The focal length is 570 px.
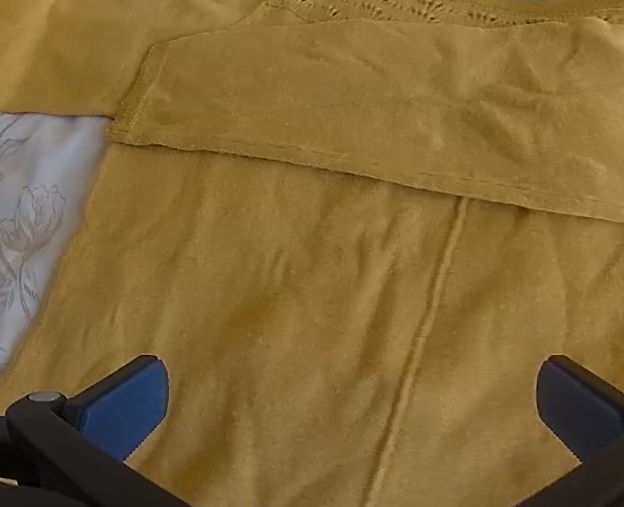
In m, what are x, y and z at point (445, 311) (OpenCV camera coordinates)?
(0.053, 0.023, 0.220)

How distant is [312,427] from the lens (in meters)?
0.212

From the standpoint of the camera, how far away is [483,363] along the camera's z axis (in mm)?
206

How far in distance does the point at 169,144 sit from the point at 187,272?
0.268 feet

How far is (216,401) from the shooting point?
230mm

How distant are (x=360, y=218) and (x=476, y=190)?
53 millimetres

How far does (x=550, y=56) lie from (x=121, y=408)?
25.8 cm

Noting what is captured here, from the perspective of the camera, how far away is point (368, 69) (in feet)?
0.950

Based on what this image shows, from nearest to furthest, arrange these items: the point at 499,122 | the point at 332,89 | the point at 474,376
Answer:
the point at 474,376, the point at 499,122, the point at 332,89

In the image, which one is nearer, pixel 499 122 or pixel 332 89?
pixel 499 122

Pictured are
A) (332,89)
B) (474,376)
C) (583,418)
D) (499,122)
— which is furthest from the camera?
(332,89)

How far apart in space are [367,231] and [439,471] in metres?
0.107

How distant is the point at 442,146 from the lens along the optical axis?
0.254 m

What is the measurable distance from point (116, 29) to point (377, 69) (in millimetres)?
208

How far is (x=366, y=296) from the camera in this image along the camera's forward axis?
233 millimetres

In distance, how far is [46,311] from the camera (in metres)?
0.280

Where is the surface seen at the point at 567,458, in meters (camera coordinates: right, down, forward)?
(0.091, 0.075, 0.181)

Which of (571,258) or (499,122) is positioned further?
(499,122)

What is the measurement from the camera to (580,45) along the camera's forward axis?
0.839 ft

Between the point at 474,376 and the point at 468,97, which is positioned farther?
the point at 468,97

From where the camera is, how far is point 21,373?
0.265 m

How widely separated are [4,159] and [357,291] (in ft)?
0.895

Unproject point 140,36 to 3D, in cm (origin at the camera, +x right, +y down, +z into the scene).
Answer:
(-12.2, -15.0, 36.4)
